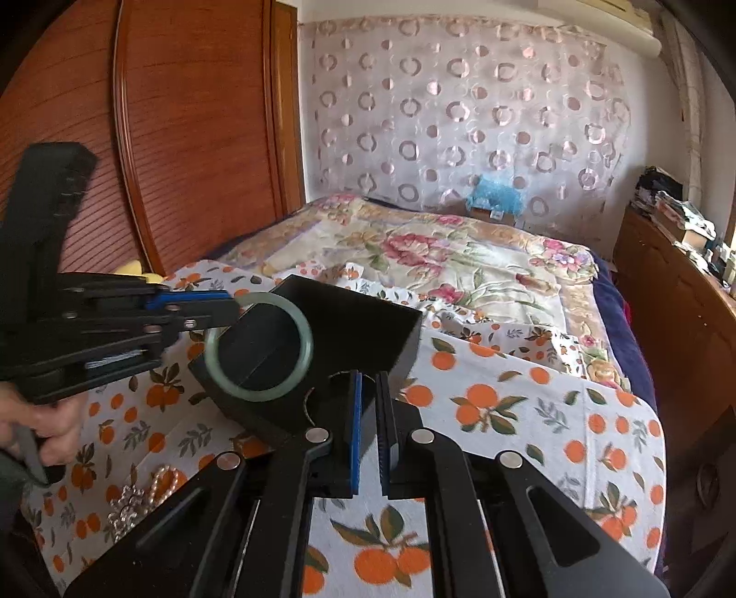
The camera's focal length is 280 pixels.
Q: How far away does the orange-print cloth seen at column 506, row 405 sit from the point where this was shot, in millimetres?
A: It's about 202 mm away.
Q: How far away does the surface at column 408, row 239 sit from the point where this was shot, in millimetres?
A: It's about 1109 mm away.
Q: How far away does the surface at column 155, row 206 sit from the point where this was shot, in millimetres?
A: It's about 694 mm away.
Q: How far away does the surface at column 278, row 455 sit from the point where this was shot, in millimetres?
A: It's about 70 mm away.
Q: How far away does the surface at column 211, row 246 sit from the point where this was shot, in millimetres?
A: It's about 990 mm away.
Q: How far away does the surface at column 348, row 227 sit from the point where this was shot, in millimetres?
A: It's about 1203 mm away.
